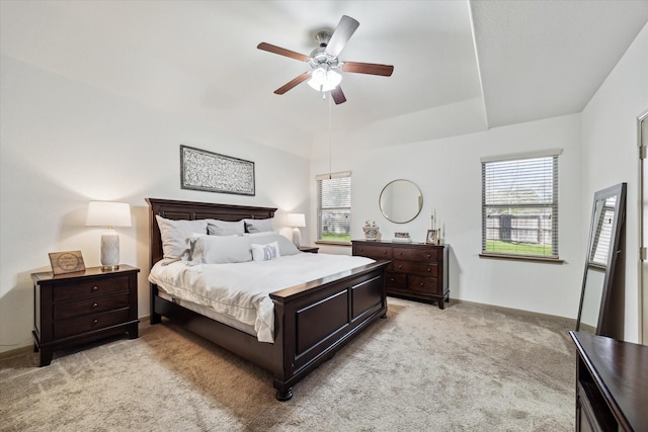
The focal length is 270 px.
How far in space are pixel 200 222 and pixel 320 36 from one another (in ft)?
8.41

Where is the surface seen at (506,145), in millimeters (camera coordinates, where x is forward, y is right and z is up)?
(3707, 2514, 975)

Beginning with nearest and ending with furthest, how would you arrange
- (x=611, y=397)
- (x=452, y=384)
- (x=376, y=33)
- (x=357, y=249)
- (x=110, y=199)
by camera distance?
(x=611, y=397), (x=452, y=384), (x=376, y=33), (x=110, y=199), (x=357, y=249)

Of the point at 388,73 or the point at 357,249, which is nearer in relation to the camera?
the point at 388,73

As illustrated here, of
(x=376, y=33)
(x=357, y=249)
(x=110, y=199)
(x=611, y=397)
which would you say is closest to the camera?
(x=611, y=397)

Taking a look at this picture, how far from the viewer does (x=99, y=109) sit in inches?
117

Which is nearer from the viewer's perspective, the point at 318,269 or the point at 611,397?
the point at 611,397

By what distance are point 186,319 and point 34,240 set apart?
1589mm

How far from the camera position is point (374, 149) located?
4.89m

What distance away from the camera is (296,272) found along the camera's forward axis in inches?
99.9

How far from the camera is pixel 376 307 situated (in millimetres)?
3150

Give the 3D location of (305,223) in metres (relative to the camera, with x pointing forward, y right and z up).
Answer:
(5.24, -0.36, -0.14)

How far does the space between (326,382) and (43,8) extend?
382 centimetres

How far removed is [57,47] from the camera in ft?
8.21

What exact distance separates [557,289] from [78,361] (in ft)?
16.9

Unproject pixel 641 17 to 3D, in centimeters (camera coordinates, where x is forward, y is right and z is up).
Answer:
(173, 204, 127)

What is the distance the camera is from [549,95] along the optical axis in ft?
9.29

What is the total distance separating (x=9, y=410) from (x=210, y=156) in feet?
10.2

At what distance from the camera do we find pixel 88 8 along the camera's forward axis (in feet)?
7.47

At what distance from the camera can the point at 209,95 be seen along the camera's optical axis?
359 centimetres

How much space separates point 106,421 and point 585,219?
4793 mm

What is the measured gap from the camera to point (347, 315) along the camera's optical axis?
259cm

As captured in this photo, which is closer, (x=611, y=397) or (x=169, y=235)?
(x=611, y=397)
